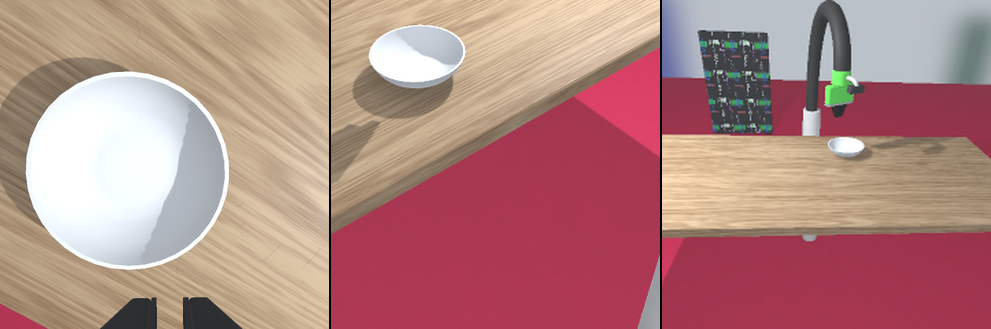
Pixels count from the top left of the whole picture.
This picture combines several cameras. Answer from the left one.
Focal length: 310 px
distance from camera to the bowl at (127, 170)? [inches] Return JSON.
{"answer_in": 9.8}

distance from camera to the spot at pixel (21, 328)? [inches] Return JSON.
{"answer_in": 46.9}

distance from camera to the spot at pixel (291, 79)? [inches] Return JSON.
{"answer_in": 9.6}

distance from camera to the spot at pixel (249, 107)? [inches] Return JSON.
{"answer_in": 9.7}

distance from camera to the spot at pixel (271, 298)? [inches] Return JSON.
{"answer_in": 10.8}

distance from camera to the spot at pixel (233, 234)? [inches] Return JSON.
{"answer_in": 10.4}

